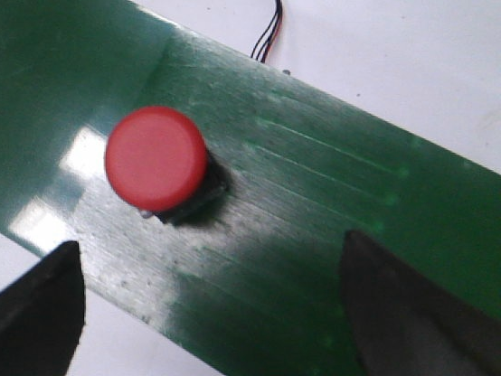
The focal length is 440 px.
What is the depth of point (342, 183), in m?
0.220
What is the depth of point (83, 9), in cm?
25.3
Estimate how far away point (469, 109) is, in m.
0.286
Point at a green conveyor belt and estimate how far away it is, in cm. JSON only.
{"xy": [51, 57], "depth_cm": 24.8}
